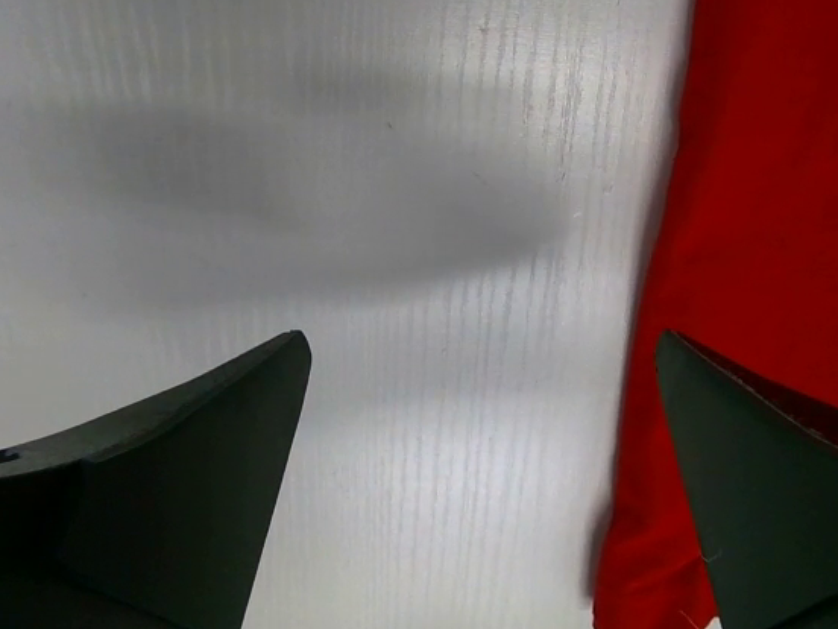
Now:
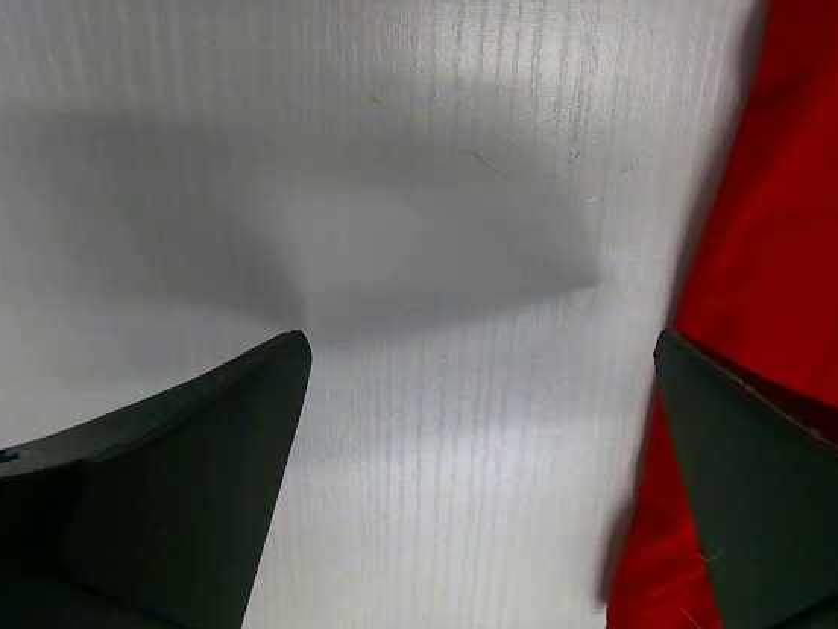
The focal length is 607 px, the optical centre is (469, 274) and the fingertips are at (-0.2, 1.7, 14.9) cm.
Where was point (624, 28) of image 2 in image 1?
[604, 68]
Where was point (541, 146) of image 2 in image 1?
[531, 167]
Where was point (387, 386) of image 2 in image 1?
[394, 373]
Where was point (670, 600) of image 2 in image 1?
[645, 595]
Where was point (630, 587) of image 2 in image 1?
[612, 581]
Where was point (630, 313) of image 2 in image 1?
[609, 317]
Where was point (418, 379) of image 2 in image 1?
[420, 368]
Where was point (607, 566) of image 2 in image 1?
[592, 559]
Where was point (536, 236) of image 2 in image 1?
[527, 245]
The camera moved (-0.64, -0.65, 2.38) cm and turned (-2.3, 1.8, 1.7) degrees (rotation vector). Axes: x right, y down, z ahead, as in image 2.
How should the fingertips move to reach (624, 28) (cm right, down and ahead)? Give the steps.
Same point in image 1: (604, 68)
Lens distortion: small
Without the rotation = (604, 68) rotated by (2.3, -1.8, -1.7) degrees = (579, 38)
Parallax in x = 579 - 624 = -45 px
Pixels from centre = 579 - 469 = 110 px
Depth = (focal length · move right - pixels from centre · move ahead) / parallax = (607 · (-0.64) - 110 · 2.38) / (-45) = (-388.48 - 261.8) / (-45) = -650.28 / (-45) = 14.5 cm
Right of the camera = (x - centre x) · depth / focal length = (624 - 469) · 14.5 / 607 = 3.7 cm
Down from the camera = (y - centre y) · depth / focal length = (28 - 274) · 14.5 / 607 = -5.9 cm
From the fingertips = (right, down, depth) - fingertips = (3.7, -5.9, 14.5) - (-0.2, 1.7, 14.9) = (3.9, -7.6, -0.4) cm
Is that point where the fingertips would close? no
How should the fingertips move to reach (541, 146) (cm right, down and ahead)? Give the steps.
Same point in image 1: (531, 167)
Lens distortion: small
Without the rotation = (531, 167) rotated by (2.3, -1.8, -1.7) degrees = (509, 140)
Parallax in x = 509 - 541 = -32 px
Pixels from centre = 509 - 469 = 40 px
Depth = (focal length · move right - pixels from centre · move ahead) / parallax = (607 · (-0.64) - 40 · 2.38) / (-32) = (-388.48 - 95.2) / (-32) = -483.68 / (-32) = 15.1 cm
Right of the camera = (x - centre x) · depth / focal length = (541 - 469) · 15.1 / 607 = 1.8 cm
Down from the camera = (y - centre y) · depth / focal length = (146 - 274) · 15.1 / 607 = -3.2 cm
From the fingertips = (right, down, depth) - fingertips = (1.8, -3.2, 15.1) - (-0.2, 1.7, 14.9) = (2.0, -4.9, 0.2) cm
Is that point where the fingertips would close? no
